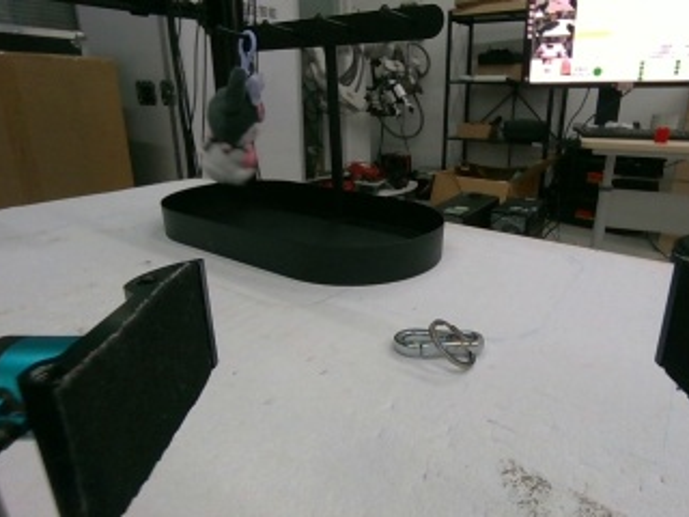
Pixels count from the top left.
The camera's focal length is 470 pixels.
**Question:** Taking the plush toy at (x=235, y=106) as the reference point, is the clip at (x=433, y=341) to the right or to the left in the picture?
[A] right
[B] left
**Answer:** [A] right

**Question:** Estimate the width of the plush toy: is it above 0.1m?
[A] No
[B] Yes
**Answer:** [A] No

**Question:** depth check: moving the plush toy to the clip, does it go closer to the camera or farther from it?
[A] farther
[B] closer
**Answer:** [B] closer

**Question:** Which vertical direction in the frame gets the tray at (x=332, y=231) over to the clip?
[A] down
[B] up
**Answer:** [A] down

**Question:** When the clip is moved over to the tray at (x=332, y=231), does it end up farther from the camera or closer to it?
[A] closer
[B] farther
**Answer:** [B] farther

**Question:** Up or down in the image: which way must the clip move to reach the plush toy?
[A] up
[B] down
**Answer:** [A] up

